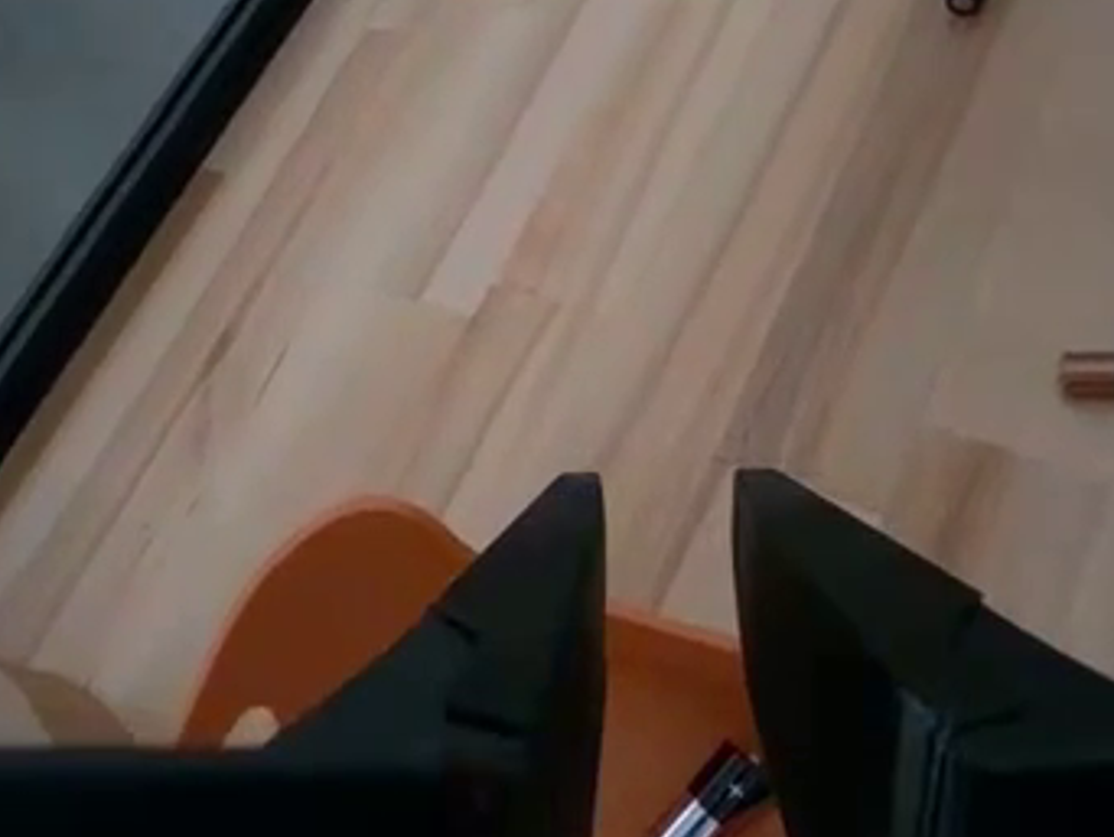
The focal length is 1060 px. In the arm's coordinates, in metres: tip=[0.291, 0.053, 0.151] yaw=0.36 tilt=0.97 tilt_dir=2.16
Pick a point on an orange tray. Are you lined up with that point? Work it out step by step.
Orange tray: at (350, 584)
Spot straight below the gripper: (824, 792)
Error right in the picture ≈ -0.088 m
Error up in the picture ≈ 0.036 m
Picture right, in the arm's axes = (cos(yaw), sin(yaw)) = (cos(0.36), sin(0.36)) = (0.936, 0.352)
Picture up, in the arm's axes = (-sin(yaw), cos(yaw)) = (-0.352, 0.936)
Move = error right · picture right + error up · picture up = -0.088 · (0.936, 0.352) + 0.036 · (-0.352, 0.936) = (-0.095, 0.003) m
Goal = tip + move = (0.291, 0.053) + (-0.095, 0.003) = (0.196, 0.056) m
Distance to move = √((-0.095)² + 0.003²) = 0.095 m
Lined up (within 0.02 m)? 0.095 ≥ 0.02, so no
